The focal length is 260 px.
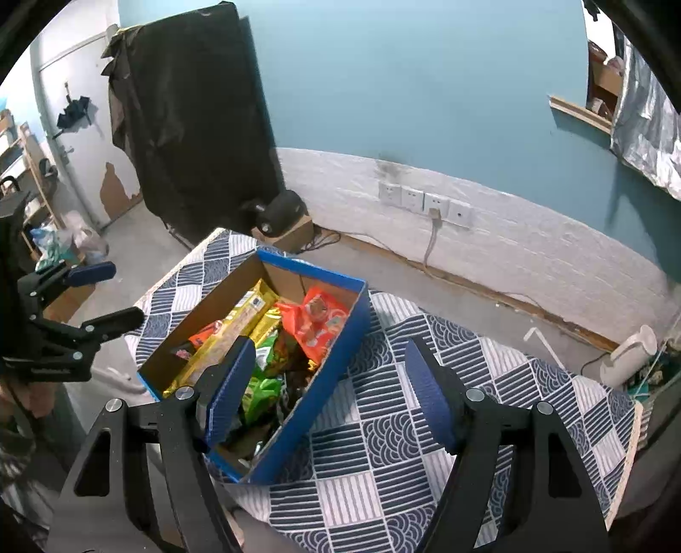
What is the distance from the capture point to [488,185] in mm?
634

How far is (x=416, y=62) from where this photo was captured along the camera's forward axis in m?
0.508

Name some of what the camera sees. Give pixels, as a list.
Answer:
- white kettle (626, 355)

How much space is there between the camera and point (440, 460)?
0.273m

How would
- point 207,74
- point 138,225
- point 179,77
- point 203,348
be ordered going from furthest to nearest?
1. point 138,225
2. point 207,74
3. point 179,77
4. point 203,348

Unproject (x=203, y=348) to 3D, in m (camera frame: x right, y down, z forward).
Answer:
(-0.164, 0.095, 0.306)

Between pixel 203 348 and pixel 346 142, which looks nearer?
pixel 203 348

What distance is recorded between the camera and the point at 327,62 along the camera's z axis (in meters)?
0.646

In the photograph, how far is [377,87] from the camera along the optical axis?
631mm

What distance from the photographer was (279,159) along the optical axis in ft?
3.606

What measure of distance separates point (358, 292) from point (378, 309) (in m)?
0.096

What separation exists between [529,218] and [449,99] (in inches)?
16.12

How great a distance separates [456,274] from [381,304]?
604mm

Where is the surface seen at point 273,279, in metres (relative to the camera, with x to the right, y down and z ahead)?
(-0.108, 0.007, 0.500)

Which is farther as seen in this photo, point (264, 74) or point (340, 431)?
point (264, 74)

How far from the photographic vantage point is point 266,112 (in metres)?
0.936

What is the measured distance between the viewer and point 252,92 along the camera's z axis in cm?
83.6

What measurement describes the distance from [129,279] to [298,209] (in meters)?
1.134
